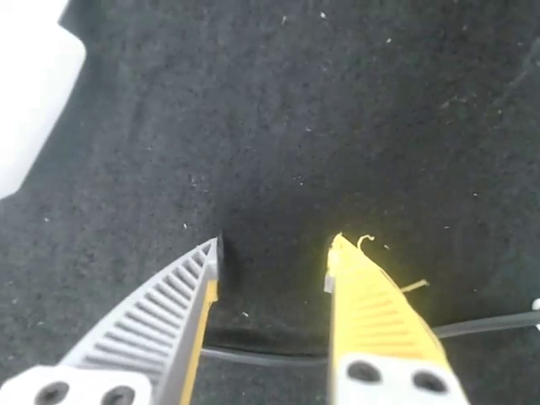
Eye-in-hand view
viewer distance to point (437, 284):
123 millimeters
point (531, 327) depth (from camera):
129 millimeters
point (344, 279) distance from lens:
100 millimeters
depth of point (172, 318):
91 millimeters
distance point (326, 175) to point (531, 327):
89 millimeters
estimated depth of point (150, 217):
115 millimeters
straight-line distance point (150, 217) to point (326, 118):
59 millimeters
